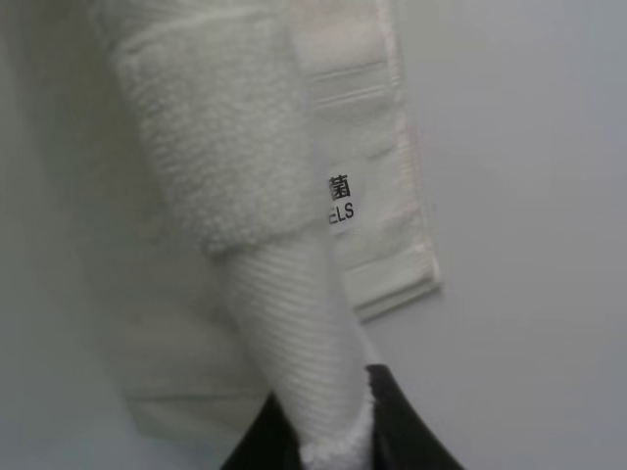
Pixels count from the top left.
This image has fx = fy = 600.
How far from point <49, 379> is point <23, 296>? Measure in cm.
3.5 centimeters

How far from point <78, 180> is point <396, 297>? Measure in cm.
16.3 centimeters

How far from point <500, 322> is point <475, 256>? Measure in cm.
4.5 centimeters

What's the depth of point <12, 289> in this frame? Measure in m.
0.230 meters

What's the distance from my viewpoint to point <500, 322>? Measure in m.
0.342 meters

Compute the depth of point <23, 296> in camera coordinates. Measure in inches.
9.1 inches

